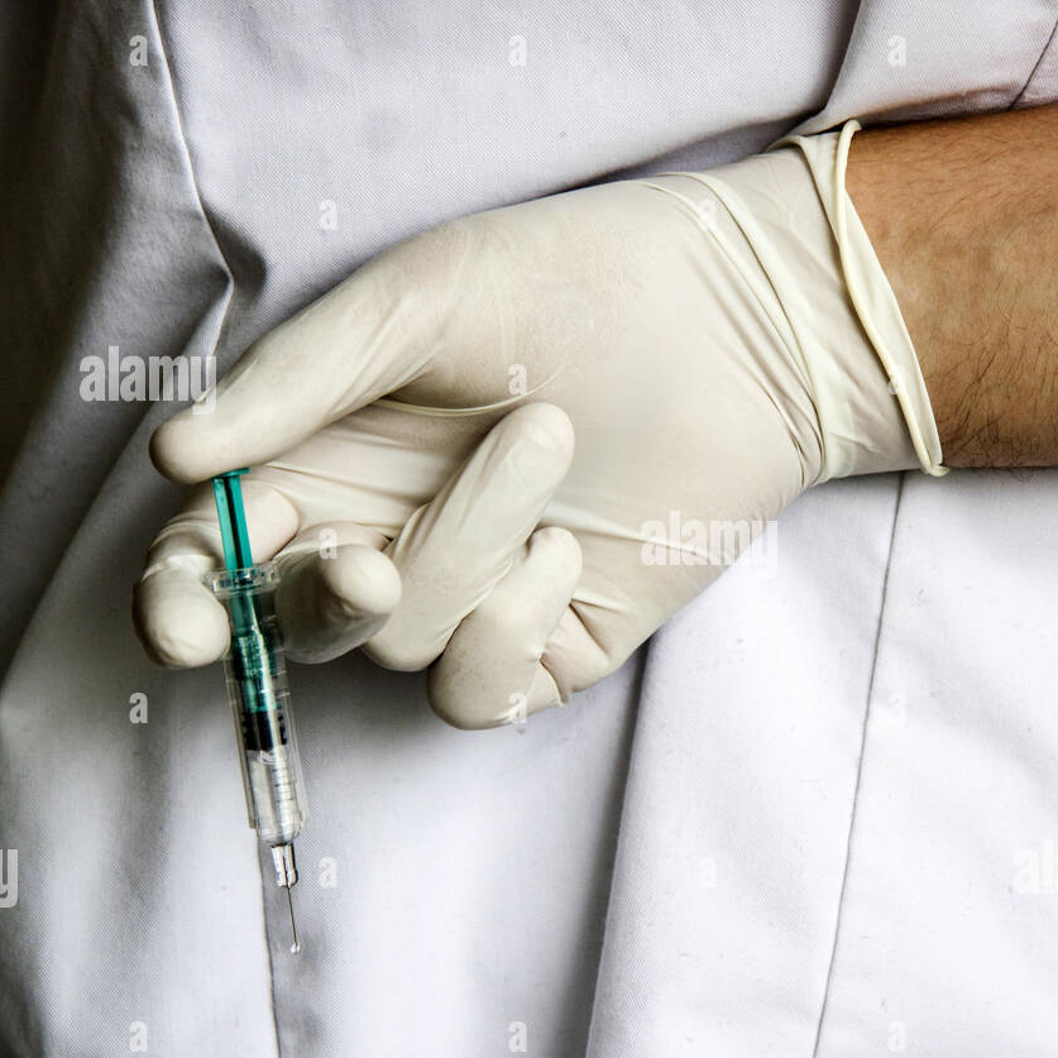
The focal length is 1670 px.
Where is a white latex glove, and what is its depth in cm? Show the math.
Position in the image: (496, 413)
Edges: (134, 611), (884, 274)
Apparent size = sqrt((884 - 134)^2 + (611 - 274)^2) = 822 px
Real size ≈ 18.4 cm
Depth = focal length * real size / apparent size = 1670 * 18.4 / 822 = 37.4 cm
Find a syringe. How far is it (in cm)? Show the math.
Position in the image: (259, 690)
Edges: (226, 474), (296, 951)
Apparent size = sqrt((296 - 226)^2 + (951 - 474)^2) = 482 px
Real size ≈ 10.2 cm
Depth = focal length * real size / apparent size = 1670 * 10.2 / 482 = 35.3 cm
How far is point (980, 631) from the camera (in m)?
0.388
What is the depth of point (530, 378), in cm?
37.4
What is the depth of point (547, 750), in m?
0.398
